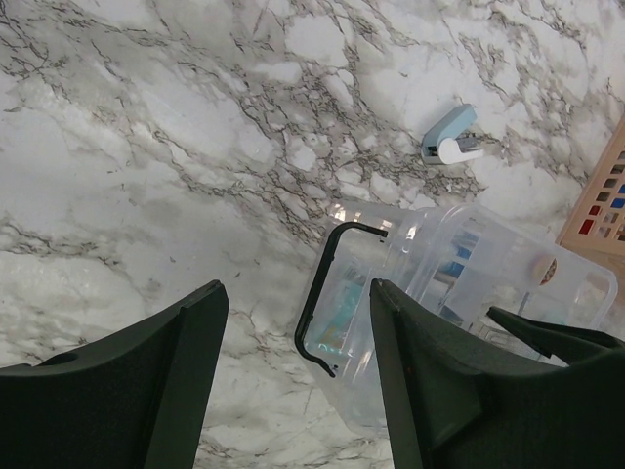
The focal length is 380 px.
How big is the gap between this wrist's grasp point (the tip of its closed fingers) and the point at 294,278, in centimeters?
20.7

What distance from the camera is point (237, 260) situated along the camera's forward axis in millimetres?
329

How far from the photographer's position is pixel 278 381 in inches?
14.55

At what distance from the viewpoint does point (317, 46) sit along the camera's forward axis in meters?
0.322

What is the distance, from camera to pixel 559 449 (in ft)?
0.137

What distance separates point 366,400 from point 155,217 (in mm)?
205

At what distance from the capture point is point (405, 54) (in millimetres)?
358

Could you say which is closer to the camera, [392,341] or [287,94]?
[392,341]

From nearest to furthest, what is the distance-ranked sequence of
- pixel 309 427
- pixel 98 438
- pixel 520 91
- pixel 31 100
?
pixel 98 438
pixel 31 100
pixel 309 427
pixel 520 91

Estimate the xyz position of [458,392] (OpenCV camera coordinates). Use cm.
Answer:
(2.3, 2.4, 6.0)

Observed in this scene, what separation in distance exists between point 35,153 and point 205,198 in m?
0.116

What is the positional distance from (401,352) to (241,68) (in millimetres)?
273

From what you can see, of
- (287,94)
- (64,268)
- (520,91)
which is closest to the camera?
(64,268)

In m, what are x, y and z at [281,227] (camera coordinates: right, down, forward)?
(-0.030, -0.011, 0.340)

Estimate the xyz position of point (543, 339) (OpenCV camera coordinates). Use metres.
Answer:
(0.142, 0.062, 0.237)

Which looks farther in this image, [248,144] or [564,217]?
[564,217]

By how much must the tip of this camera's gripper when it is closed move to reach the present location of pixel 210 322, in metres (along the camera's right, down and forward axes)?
(-0.027, 0.009, -0.025)

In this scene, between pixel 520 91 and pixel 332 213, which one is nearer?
pixel 332 213

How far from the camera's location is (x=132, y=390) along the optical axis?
2.80 inches

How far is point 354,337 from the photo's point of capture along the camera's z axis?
0.826 ft

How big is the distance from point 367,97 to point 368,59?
3.3 centimetres

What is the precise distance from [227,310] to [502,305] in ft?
0.781

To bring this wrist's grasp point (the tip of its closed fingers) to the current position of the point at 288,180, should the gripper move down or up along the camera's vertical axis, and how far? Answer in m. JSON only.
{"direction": "up", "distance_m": 0.070}

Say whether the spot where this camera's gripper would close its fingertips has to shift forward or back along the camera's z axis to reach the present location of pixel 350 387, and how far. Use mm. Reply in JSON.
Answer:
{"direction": "forward", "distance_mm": 102}

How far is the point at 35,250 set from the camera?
0.874 ft

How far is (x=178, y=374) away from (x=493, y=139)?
0.428m

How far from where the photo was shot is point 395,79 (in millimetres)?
359
